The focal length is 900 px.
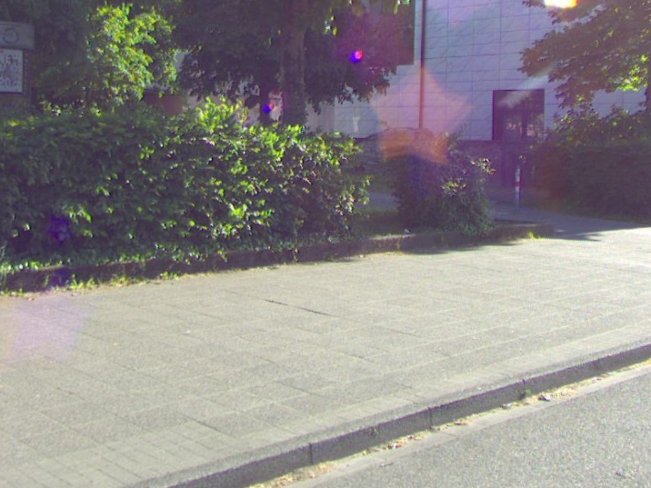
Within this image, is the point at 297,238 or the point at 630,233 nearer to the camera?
the point at 297,238

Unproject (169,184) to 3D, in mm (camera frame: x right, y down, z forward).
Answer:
(-1616, -584, 9229)

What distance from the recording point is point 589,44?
21.2 metres

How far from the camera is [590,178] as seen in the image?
1989 centimetres

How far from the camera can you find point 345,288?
8.59m

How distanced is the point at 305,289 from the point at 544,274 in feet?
10.1

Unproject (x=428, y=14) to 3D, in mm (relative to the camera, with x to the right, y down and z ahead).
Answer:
(4278, -9362, 38766)

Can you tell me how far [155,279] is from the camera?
849 centimetres

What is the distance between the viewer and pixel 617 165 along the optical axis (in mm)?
19328

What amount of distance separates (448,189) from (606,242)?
239 cm

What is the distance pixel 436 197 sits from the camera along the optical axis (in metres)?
13.2

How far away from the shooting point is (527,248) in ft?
40.7

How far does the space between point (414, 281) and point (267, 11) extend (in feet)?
15.5

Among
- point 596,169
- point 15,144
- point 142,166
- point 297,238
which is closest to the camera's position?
point 15,144

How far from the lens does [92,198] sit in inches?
334

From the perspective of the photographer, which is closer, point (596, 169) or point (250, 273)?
point (250, 273)

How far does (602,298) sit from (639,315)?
66cm

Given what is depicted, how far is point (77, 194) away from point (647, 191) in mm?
13697

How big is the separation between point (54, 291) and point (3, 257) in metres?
0.54

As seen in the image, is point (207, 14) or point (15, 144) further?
point (207, 14)

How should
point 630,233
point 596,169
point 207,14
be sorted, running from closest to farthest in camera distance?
1. point 630,233
2. point 596,169
3. point 207,14

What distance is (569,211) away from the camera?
18.3 m

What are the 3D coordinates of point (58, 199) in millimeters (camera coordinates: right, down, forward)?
(-2469, -377, 8097)
